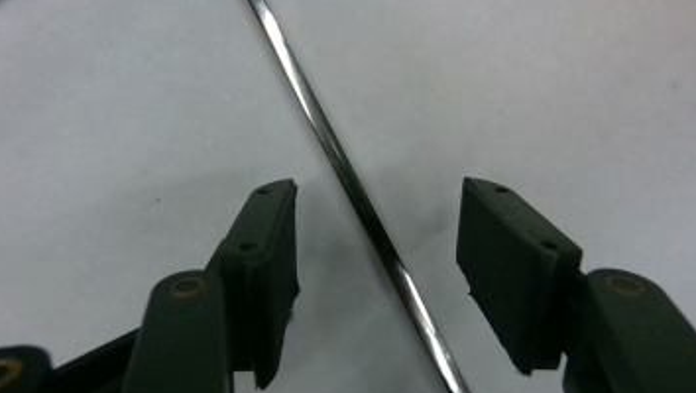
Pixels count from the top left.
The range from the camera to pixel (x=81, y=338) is 115 millimetres.
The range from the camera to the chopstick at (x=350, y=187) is 118 millimetres.
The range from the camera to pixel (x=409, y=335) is 123 millimetres.
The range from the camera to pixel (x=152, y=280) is 116 millimetres.
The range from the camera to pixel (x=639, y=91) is 123 millimetres.
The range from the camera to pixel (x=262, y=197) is 90 millimetres.
